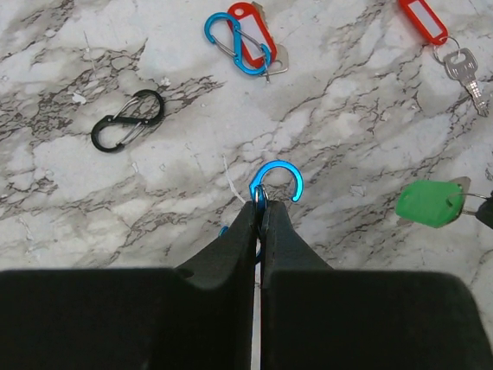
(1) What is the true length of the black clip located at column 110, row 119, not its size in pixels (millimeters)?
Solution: 51 millimeters
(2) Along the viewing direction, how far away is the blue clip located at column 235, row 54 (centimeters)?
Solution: 22.3 centimeters
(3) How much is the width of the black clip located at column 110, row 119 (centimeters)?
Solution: 2.0 centimeters
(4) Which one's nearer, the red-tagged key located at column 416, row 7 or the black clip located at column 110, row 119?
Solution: the black clip
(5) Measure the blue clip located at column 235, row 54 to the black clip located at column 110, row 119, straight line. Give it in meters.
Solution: 0.090 meters
